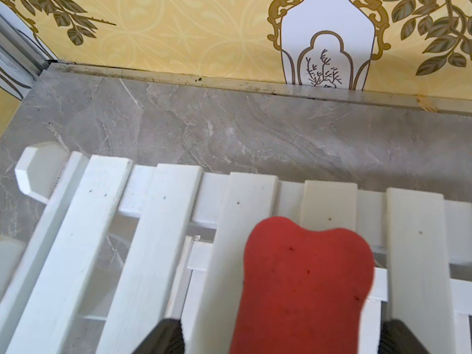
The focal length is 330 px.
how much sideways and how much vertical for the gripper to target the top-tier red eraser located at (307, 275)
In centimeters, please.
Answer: Right: 1 cm and up: 2 cm.
